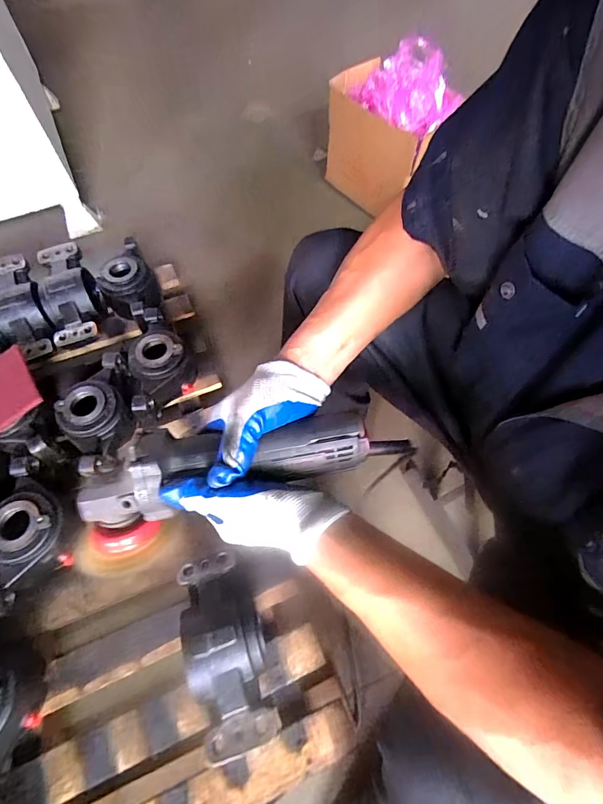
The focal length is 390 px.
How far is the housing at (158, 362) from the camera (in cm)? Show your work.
Opposite edges: (157, 322), (157, 412)
Real span: about 17.4 cm
Span in the image = 412 - 322 = 90 px
Distance = focal length * real span / span in the image = 390 * 17.4 / 90 = 75.4 cm
